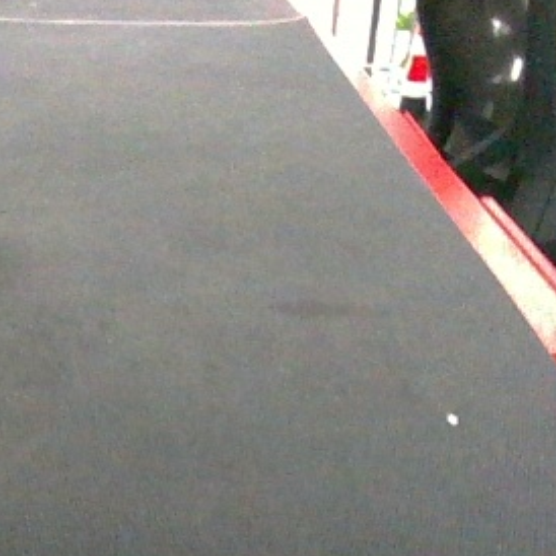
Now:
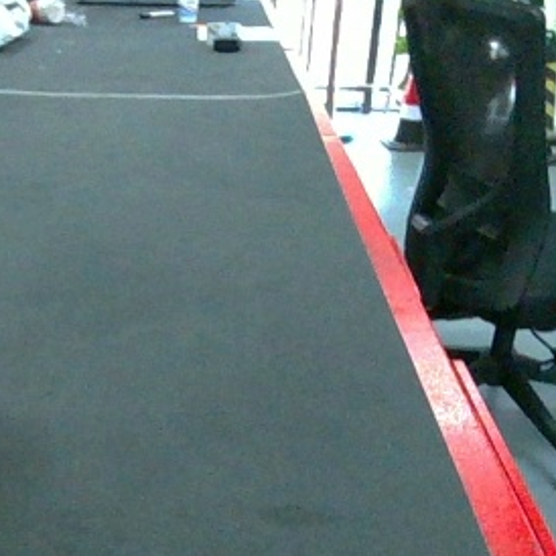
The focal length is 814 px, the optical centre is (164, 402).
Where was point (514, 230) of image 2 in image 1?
[524, 169]
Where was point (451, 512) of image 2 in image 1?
[492, 309]
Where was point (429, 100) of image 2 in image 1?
[434, 35]
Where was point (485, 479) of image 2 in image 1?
[528, 286]
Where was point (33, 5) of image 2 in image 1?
out of view
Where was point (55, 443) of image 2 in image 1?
[36, 255]
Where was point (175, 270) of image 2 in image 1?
[172, 137]
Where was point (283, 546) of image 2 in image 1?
[298, 335]
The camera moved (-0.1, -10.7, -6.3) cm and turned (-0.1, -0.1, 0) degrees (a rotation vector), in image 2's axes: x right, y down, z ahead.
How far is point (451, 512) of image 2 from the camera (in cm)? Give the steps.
In image 1: (492, 309)
Lens distortion: small
Without the rotation = (492, 309) rotated by (0.1, 0.1, 0) degrees = (494, 307)
Parallax in y = 307 - 512 = -205 px
Pixels from centre = 307 - 402 = -95 px
Depth = (focal length × move down - pixels from centre × move ahead) / parallax = (814 × (-10.7) - (-95) × (-6.3)) / (-205) = (-8709.8 - 598.5) / (-205) = -9308.3 / (-205) = 45.4 cm
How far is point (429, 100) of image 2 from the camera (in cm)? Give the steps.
In image 1: (434, 35)
Lens distortion: small
Without the rotation = (434, 35) rotated by (0.1, 0.1, 0) degrees = (436, 33)
Parallax in y = 33 - 100 = -67 px
Pixels from centre = 33 - 402 = -369 px
Depth = (focal length × move down - pixels from centre × move ahead) / parallax = (814 × (-10.7) - (-369) × (-6.3)) / (-67) = (-8709.8 - 2324.7) / (-67) = -11034.5 / (-67) = 164.7 cm
